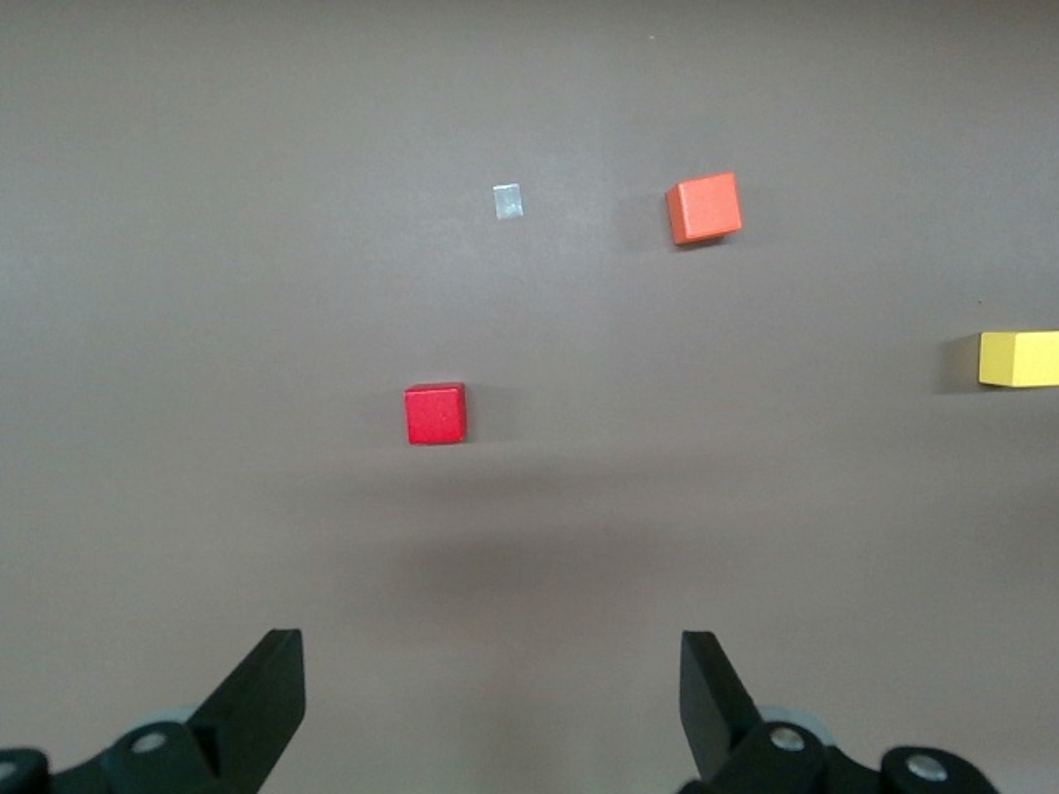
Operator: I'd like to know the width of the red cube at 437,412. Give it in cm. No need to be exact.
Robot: 6 centimetres
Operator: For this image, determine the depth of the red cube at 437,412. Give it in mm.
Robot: 568 millimetres
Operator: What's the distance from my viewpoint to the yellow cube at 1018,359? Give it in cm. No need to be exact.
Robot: 58 centimetres
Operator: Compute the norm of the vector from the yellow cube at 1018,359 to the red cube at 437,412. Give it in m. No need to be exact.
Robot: 0.53 metres
